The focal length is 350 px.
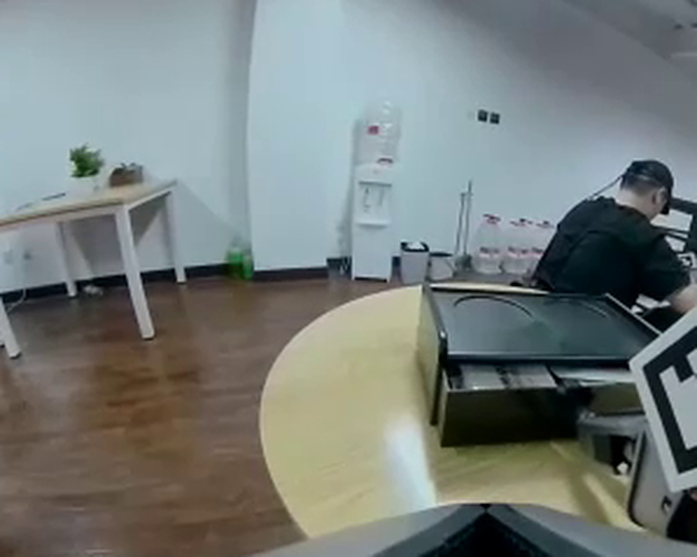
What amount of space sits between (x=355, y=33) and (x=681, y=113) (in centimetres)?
362.7

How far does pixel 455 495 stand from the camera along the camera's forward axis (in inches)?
8.45

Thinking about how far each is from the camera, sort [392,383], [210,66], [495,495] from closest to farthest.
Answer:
[495,495], [392,383], [210,66]

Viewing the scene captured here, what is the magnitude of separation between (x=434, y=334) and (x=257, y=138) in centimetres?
247.6

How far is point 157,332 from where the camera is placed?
2.052 metres

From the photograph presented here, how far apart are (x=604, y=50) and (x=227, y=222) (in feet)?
11.998

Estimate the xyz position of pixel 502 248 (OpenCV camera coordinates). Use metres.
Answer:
(1.349, -0.304, 2.970)

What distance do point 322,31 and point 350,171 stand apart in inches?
39.17

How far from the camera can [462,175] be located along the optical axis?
285.7cm

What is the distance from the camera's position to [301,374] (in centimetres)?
38.2

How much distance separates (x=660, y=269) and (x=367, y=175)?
6.560ft

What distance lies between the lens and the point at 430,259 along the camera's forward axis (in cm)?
269.5

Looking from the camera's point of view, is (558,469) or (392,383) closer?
(558,469)

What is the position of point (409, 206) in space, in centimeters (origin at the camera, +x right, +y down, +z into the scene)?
(47.1, -59.7, 288.6)

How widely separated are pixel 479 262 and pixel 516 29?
2.063 m

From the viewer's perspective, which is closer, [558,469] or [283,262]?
[558,469]

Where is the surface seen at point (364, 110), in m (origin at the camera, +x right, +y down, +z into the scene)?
(0.067, -1.248, 2.620)

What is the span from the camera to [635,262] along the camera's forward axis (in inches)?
34.89

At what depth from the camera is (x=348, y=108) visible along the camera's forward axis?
2.606m

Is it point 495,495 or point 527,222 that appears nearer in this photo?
point 495,495

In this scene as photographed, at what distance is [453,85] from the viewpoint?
103.10 inches

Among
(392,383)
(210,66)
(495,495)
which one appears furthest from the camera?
(210,66)

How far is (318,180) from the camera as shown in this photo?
2616mm
